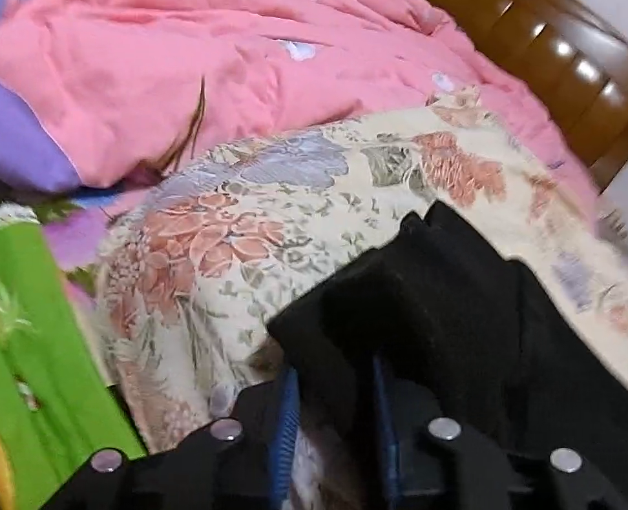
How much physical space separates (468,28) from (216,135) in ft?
5.15

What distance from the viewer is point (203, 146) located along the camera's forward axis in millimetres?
329

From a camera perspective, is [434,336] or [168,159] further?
[168,159]

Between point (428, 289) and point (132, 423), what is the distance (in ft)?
0.53

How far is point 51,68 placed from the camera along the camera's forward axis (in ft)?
0.84

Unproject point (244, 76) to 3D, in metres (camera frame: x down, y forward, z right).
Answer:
(-0.178, 0.369, -0.071)

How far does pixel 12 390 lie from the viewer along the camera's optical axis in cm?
14.4

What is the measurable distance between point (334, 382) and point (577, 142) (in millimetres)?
1708

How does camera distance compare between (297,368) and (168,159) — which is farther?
(168,159)

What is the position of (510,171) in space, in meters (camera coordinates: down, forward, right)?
(-0.093, 0.395, 0.213)

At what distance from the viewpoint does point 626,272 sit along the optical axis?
0.43m

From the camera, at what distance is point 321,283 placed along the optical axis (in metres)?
0.14

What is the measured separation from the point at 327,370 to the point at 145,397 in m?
0.09

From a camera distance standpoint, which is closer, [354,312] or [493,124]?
[354,312]

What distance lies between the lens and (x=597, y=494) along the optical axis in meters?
0.05

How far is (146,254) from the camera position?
5.87 inches

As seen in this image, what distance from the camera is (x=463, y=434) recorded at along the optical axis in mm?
73

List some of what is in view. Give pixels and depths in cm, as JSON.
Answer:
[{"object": "pink quilt", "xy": [226, 46], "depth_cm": 35.2}, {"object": "green printed cloth", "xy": [31, 348], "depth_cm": 16.8}, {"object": "pants", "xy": [471, 297], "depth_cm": 13.6}]
